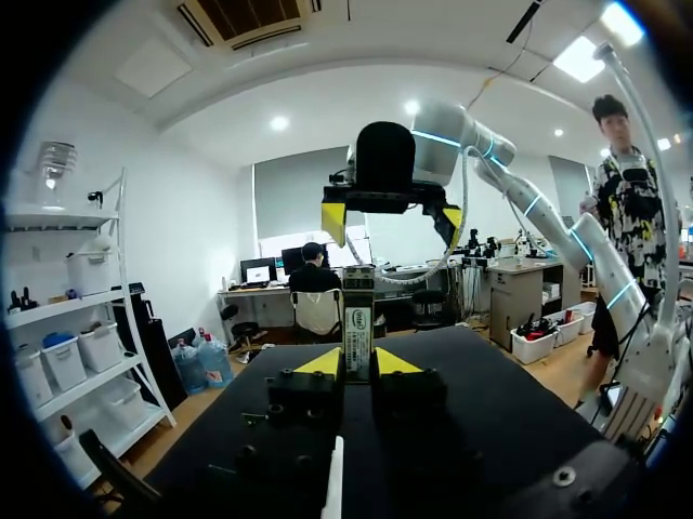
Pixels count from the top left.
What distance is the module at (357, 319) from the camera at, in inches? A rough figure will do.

I'd say 4 inches.

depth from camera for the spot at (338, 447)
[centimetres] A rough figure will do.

27 centimetres.

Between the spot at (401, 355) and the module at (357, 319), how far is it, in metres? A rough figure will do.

About 0.51 metres apart.

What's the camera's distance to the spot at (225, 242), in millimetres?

Somewhere near 2774 millimetres.

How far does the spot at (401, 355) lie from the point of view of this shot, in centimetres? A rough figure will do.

Close to 56 centimetres.

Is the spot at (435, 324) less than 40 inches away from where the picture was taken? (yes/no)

no

